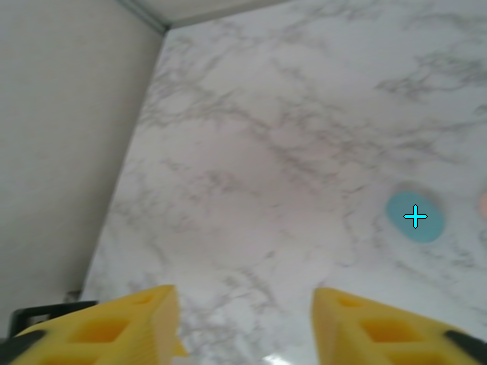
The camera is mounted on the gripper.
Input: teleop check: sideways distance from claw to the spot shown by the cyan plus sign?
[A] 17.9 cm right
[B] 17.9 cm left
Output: A
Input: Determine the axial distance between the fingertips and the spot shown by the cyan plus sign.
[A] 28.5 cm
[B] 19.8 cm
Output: B
